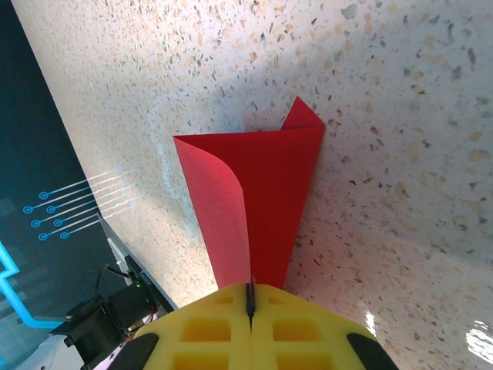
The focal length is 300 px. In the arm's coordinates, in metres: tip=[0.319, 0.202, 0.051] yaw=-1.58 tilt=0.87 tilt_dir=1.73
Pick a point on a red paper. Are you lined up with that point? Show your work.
Red paper: at (249, 179)
Going straight down, the gripper lands at: (338, 234)
Error right in the picture ≈ -0.020 m
Error up in the picture ≈ 0.028 m
Picture right, in the arm's axes = (cos(yaw), sin(yaw)) = (cos(-1.58), sin(-1.58)) = (-0.009, -1.000)
Picture up, in the arm's axes = (-sin(yaw), cos(yaw)) = (1.000, -0.009)
Move = error right × picture right + error up × picture up = -0.020 × (-0.009, -1.000) + 0.028 × (1.000, -0.009) = (0.028, 0.020) m
Goal = tip + move = (0.319, 0.202) + (0.028, 0.020) = (0.347, 0.222) m
Length of the move = √(0.028² + 0.020²) = 0.034 m
Lined up (within 0.02 m)? 0.034 ≥ 0.02, so no
